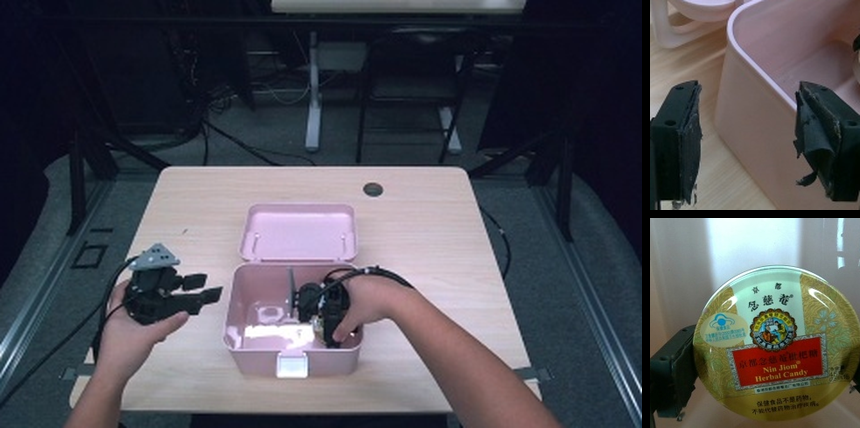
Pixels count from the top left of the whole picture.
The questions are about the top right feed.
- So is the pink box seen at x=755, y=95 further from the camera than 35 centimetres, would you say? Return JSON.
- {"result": false}
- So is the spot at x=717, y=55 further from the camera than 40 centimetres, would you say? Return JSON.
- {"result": false}
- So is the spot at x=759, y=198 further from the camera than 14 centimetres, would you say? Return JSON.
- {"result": true}
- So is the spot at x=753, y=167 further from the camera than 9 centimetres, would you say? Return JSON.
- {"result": true}
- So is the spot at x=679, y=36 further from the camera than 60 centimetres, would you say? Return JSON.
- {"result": false}
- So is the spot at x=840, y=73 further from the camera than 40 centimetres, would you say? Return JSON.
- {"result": false}
